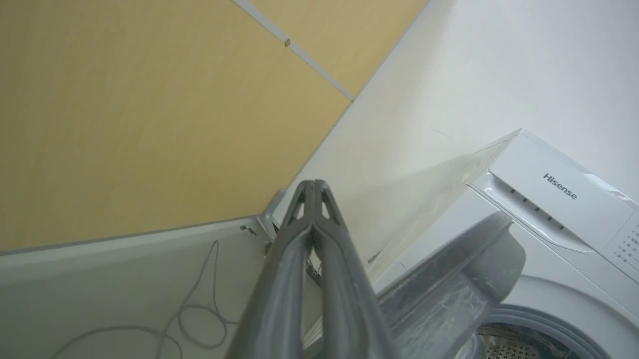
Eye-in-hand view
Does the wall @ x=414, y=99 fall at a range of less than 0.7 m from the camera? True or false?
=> false
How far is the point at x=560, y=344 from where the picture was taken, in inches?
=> 14 in
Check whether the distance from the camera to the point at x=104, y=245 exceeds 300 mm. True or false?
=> true
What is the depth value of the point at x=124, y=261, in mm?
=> 710 mm
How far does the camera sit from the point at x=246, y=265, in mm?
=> 976 mm
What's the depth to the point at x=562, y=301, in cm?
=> 37 cm
